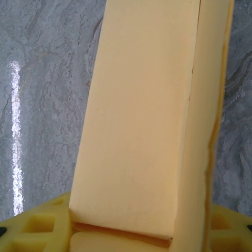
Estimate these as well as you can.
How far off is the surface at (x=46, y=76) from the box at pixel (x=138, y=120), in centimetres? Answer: Approximately 13.9 cm
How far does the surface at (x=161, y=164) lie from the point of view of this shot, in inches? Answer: Approximately 2.8 in
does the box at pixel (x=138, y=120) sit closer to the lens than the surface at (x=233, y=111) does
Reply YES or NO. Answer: YES
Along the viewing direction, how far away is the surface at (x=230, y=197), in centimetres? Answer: Approximately 17.7 cm
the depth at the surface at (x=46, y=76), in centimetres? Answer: Approximately 18.2 cm
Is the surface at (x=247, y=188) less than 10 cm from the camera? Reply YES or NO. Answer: NO
